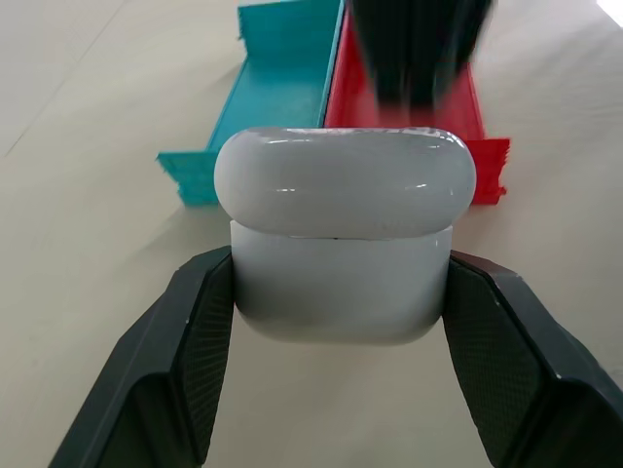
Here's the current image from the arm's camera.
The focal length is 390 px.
Depth check: which is nearer the camera, the white case at 346,235 or the point at 164,163? white case at 346,235
the depth at the point at 351,267 (centimeters)? Number only. 8.0
Report the depth value at the point at 203,375. (Unit: centimeters) Number only. 6.6
